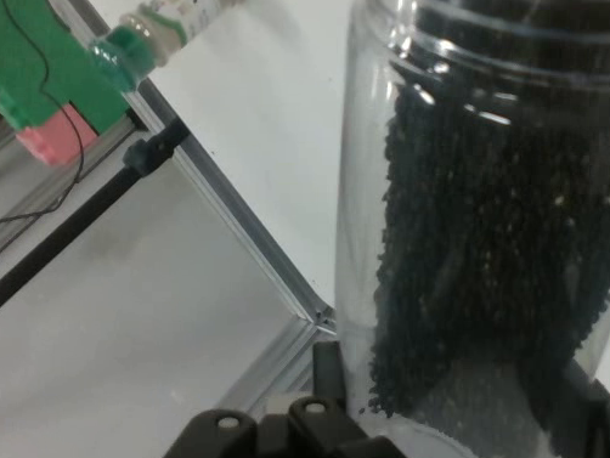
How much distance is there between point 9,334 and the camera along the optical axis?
5.942 ft

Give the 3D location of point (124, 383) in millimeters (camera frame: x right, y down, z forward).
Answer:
(-335, 288, 1372)

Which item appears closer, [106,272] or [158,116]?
[158,116]

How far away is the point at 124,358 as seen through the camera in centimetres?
144.0

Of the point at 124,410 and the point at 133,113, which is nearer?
the point at 124,410

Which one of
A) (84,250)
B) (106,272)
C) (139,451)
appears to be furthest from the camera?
(84,250)

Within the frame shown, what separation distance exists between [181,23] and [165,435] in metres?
0.88

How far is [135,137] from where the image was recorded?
2557mm

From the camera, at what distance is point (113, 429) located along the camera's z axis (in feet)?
4.20

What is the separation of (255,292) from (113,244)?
667 mm

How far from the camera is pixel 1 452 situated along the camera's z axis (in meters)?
1.42

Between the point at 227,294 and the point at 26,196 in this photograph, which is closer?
the point at 227,294

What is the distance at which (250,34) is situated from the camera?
20.41 inches

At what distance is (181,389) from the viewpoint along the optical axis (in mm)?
1264

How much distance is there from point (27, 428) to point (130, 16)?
118.9cm

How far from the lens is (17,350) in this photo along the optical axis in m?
1.72

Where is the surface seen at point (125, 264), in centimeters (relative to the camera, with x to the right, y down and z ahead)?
(-42.9, 8.5, 177.0)

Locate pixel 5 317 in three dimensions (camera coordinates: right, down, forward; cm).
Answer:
(-76.1, 22.7, 189.3)

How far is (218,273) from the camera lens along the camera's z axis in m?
1.50

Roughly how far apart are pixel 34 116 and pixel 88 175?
25.2 cm

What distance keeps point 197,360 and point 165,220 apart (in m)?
0.62

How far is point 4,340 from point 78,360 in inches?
14.77

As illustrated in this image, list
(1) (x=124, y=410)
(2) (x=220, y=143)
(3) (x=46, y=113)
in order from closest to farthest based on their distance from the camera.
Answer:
1. (2) (x=220, y=143)
2. (1) (x=124, y=410)
3. (3) (x=46, y=113)
